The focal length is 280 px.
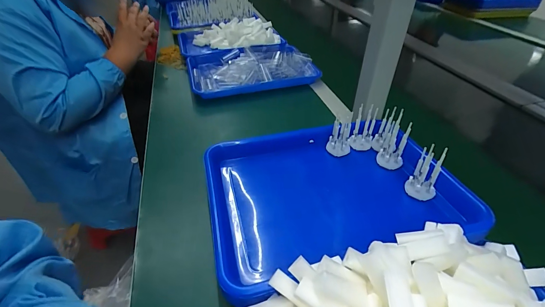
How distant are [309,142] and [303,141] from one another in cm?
1.2

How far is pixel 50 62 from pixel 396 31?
0.787 metres

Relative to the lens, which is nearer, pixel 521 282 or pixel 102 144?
pixel 521 282

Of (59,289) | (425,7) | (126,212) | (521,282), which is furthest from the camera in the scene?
(425,7)

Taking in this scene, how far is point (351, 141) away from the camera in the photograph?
482mm

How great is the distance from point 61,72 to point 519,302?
946 mm

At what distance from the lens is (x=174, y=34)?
1.038 meters

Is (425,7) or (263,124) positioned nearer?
(263,124)

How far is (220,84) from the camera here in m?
0.732

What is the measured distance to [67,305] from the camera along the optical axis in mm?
270

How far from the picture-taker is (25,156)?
894 mm

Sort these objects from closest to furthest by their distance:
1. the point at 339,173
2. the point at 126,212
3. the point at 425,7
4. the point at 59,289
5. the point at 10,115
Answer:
the point at 59,289
the point at 339,173
the point at 10,115
the point at 126,212
the point at 425,7

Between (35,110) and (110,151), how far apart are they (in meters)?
0.220

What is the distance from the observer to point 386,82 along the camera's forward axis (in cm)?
48.6

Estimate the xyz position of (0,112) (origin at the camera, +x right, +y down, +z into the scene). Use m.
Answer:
(-0.767, -0.114, 0.792)

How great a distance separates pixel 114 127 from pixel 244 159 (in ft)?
1.912

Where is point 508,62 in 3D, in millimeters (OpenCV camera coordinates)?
(1285, -495, 1528)

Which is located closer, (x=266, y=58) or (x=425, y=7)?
(x=266, y=58)

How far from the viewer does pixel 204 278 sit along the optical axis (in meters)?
0.894

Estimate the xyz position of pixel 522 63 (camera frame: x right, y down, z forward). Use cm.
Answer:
(135.3, -48.6, 152.0)

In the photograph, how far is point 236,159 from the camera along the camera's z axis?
1.516 ft

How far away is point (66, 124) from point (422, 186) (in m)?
0.831

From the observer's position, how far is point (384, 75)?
0.476 meters
